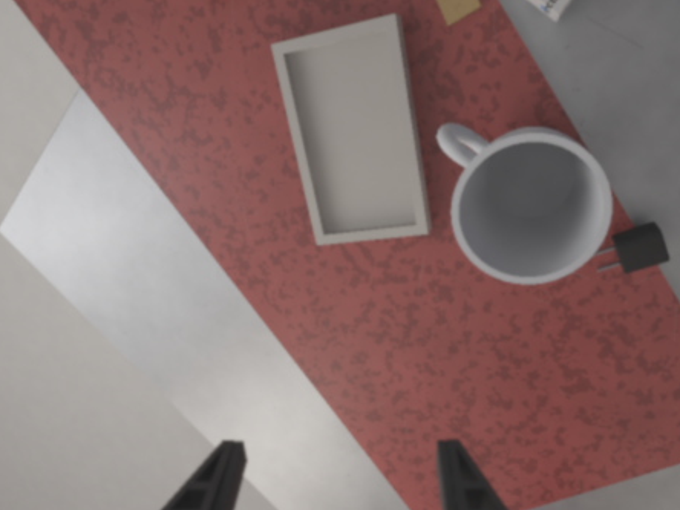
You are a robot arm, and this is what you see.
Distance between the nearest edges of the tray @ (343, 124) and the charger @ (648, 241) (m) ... 0.12
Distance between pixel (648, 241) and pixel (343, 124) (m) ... 0.24
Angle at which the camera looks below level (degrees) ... 62
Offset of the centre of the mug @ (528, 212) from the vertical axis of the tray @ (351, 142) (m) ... 0.14
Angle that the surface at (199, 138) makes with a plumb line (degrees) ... 90
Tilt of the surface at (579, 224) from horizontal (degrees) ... 86
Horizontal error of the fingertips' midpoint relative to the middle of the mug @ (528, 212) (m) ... 0.04
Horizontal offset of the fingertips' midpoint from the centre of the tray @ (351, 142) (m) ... 0.10
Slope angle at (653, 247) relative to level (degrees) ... 1
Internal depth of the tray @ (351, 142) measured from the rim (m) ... 0.01
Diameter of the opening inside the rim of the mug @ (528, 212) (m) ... 0.08
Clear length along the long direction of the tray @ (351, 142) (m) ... 0.14
